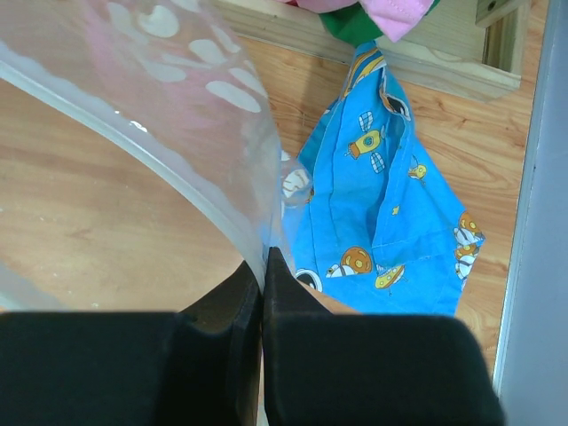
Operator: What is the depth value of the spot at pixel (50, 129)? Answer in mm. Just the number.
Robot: 330
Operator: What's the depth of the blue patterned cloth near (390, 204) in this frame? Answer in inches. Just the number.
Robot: 15
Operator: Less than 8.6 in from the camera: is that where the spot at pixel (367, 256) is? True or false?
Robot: false
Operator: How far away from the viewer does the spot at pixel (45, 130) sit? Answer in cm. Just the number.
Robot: 33
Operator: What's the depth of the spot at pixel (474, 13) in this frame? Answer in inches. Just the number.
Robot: 17
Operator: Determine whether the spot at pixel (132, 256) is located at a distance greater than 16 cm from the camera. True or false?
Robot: true
